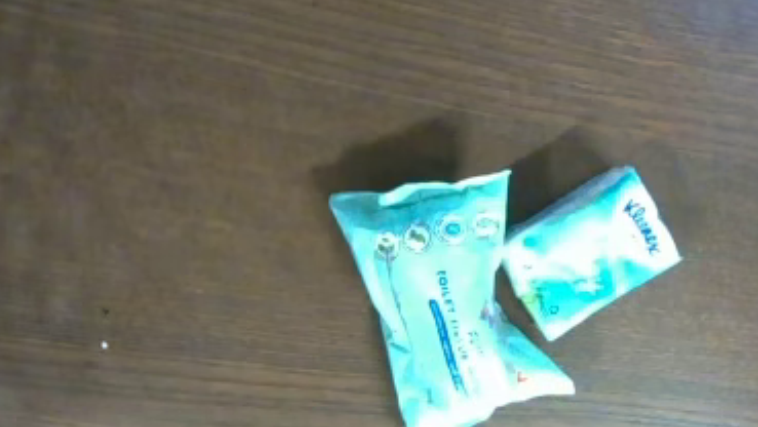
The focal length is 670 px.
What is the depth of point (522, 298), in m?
0.305
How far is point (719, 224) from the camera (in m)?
0.344
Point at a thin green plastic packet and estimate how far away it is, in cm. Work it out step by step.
Pixel: (424, 230)
Edge pixels: (417, 182), (488, 416)
Span in pixels = √((488 − 417)² + (416 − 182)²) = 245 px
Actual span ≈ 11.0 cm
Distance = focal length × actual span / span in pixels = 670 × 11.0 / 245 = 30.1 cm
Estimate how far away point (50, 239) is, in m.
0.307
